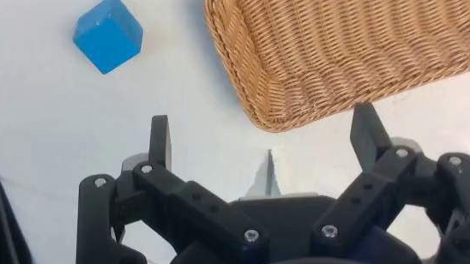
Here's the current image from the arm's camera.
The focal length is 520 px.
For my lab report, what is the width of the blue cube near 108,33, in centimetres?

6.7 cm

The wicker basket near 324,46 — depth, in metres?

0.576 m

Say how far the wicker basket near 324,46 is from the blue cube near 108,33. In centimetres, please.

23.5 cm

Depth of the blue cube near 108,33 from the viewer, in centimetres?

52.2 cm

